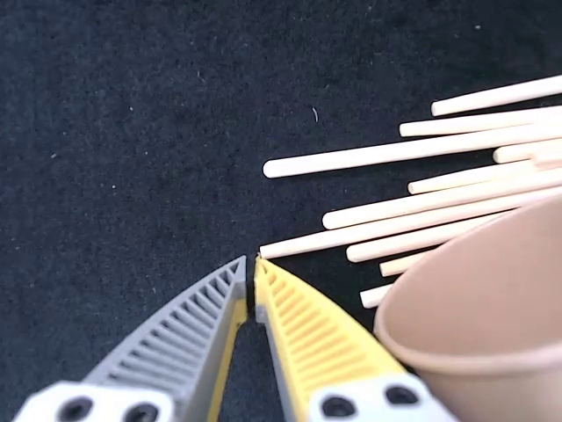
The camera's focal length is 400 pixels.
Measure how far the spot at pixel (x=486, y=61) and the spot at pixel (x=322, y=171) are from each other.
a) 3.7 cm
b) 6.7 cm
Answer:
b) 6.7 cm
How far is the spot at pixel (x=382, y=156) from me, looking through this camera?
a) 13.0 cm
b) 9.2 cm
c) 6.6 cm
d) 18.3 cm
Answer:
a) 13.0 cm
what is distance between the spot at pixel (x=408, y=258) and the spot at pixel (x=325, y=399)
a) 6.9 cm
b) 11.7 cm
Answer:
a) 6.9 cm
